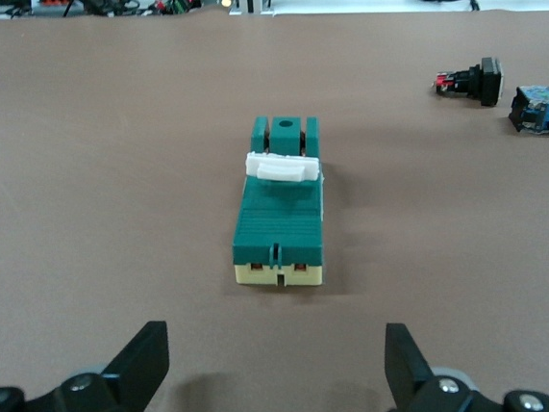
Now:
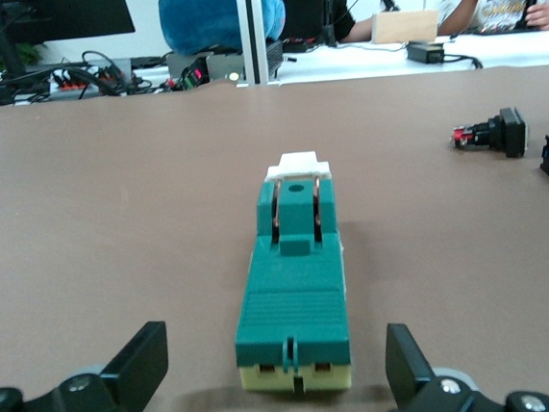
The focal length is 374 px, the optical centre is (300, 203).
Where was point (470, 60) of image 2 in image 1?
[468, 0]
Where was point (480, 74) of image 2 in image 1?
[475, 17]
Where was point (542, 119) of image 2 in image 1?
[526, 70]
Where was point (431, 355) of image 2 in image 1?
[386, 264]
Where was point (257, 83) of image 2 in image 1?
[250, 12]
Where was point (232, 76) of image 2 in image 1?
[224, 2]
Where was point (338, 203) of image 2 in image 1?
[322, 139]
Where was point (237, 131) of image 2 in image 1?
[229, 63]
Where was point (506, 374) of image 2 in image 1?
[441, 280]
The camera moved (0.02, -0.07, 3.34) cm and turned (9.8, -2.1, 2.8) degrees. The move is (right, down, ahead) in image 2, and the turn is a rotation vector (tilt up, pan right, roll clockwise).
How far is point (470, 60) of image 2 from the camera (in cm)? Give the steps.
In image 1: (468, 0)
Lens distortion: small
With the camera's turn undone = (468, 0) rotated by (-9.8, 2.1, -2.8) degrees = (463, 66)
Disparity in x = 463 - 470 = -7 px, too small to triangulate
Depth by eye: about 79.4 cm
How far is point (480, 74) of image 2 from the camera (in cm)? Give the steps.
In image 1: (475, 17)
Lens distortion: small
With the camera's turn undone = (475, 17) rotated by (-9.8, 2.1, -2.8) degrees = (472, 81)
Disparity in x = 472 - 480 = -8 px, too small to triangulate
Depth by eye: about 64.9 cm
